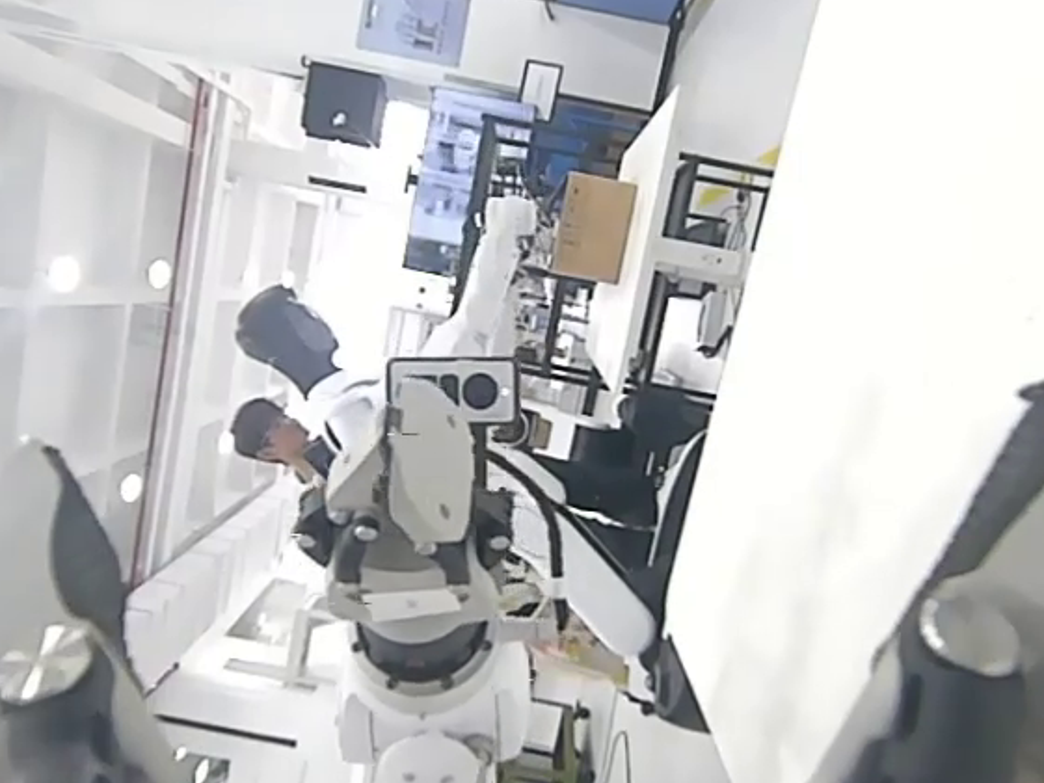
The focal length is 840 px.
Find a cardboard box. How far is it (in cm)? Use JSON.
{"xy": [592, 231], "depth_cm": 190.1}
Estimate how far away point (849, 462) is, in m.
0.411
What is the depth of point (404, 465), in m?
0.348
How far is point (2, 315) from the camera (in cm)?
399.3
